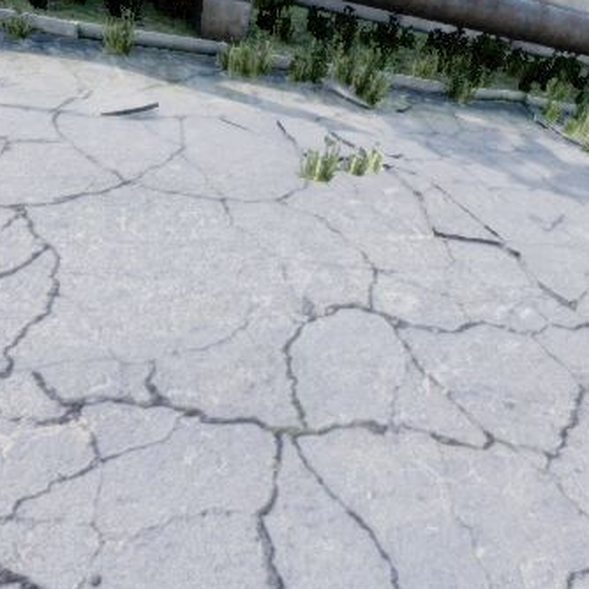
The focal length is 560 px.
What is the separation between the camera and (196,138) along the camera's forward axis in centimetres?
456

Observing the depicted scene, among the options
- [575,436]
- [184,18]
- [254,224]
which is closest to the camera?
[575,436]

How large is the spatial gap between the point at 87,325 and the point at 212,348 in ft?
1.86

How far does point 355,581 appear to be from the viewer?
2.01 meters

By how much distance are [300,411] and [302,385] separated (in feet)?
0.52

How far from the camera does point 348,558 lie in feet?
6.79

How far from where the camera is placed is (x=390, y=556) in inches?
82.5

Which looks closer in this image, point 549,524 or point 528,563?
point 528,563

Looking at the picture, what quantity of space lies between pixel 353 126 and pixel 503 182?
160cm

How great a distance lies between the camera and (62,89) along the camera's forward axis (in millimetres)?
4711

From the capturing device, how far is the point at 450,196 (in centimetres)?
465

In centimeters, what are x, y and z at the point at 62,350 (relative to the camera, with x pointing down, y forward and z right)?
(23, 260, -97)

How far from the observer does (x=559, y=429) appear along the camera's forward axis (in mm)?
2752

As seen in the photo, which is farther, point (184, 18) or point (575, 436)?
point (184, 18)

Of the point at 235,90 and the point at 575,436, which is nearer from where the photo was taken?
the point at 575,436

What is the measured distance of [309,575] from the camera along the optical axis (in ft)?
6.56

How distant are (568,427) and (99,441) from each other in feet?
7.16

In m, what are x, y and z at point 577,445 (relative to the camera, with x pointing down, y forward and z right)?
(0.75, 2.69, 1.41)

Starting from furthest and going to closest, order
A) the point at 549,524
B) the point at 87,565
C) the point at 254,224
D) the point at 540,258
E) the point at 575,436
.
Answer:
the point at 540,258 → the point at 254,224 → the point at 575,436 → the point at 549,524 → the point at 87,565

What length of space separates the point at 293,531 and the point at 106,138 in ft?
10.5

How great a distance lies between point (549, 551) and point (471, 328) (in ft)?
4.42

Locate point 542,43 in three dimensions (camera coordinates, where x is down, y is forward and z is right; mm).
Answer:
(-3972, 8210, 3911)

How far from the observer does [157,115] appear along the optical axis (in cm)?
475
